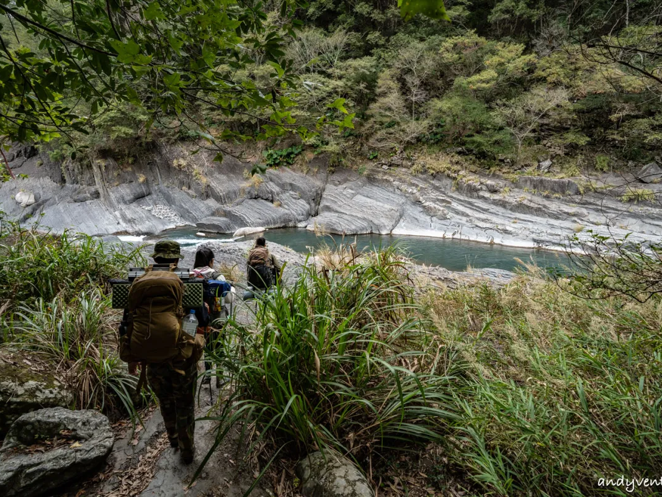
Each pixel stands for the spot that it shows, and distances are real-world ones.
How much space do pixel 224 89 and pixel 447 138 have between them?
17.7 m

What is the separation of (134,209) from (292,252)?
12.2 m

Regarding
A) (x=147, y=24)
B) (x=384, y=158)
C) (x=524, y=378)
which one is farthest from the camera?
(x=384, y=158)

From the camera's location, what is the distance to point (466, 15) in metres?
16.5

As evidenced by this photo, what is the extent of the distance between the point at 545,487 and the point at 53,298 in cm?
374

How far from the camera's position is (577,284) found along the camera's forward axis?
12.2ft

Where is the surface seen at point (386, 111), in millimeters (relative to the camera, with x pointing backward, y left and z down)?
(-16812, -2896, -7116)

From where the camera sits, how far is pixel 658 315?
2.34m

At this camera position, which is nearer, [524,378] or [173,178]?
[524,378]

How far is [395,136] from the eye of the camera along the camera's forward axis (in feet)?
57.4

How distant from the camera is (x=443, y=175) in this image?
15857 mm

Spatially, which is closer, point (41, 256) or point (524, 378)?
point (524, 378)

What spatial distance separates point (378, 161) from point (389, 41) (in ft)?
22.6

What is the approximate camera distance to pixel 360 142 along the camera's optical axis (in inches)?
726

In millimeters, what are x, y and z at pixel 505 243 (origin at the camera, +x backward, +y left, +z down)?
(-12716, -6802, -213)

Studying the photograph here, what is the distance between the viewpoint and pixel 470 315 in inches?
144

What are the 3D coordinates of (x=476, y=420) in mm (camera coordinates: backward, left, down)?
(-1763, -789, 932)

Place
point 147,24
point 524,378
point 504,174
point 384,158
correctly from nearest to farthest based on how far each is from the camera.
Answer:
point 147,24, point 524,378, point 504,174, point 384,158

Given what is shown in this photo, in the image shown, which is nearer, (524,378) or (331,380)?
(331,380)

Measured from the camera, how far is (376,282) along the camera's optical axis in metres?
2.41

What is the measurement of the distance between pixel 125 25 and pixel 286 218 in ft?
46.6

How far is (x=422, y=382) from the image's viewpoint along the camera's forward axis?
6.27 feet

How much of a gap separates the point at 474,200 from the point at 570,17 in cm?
1399
